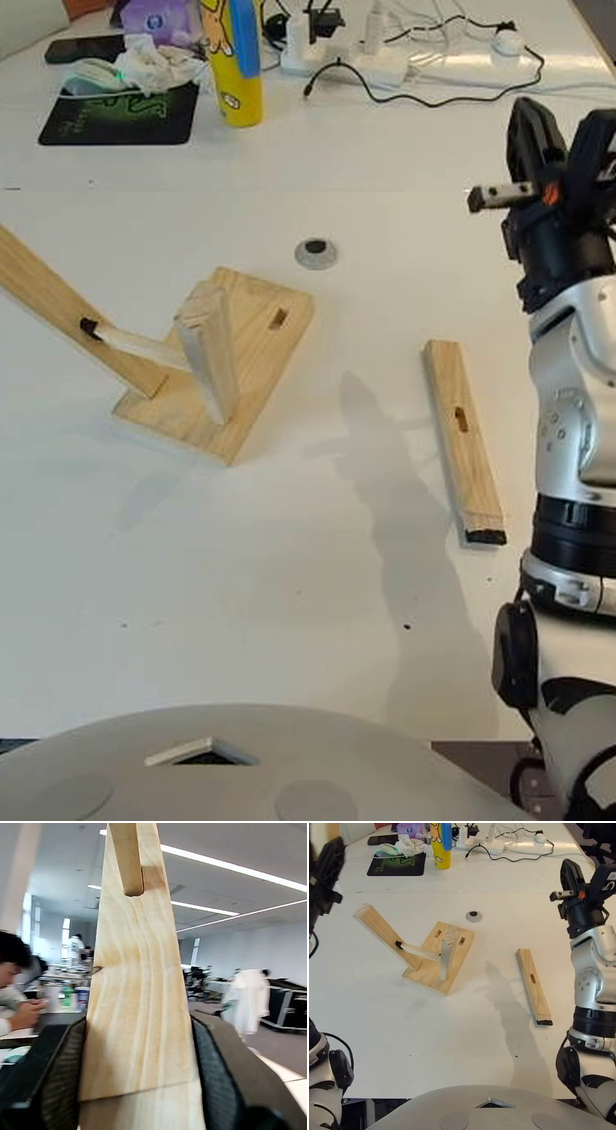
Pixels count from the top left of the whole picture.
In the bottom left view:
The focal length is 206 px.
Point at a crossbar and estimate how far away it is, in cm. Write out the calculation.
Position in the image: (125, 857)
Edge pixels: (116, 860), (139, 857)
Apparent span = √((139 − 116)² + (860 − 857)²) = 23 px
Real span ≈ 1.1 cm
Depth = focal length × real span ÷ apparent span = 206 × 1.1 ÷ 23 = 9.9 cm
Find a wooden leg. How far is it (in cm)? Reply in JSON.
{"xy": [137, 987], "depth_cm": 8.8}
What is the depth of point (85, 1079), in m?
0.074
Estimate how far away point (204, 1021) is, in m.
0.077
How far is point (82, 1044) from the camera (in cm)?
7.8
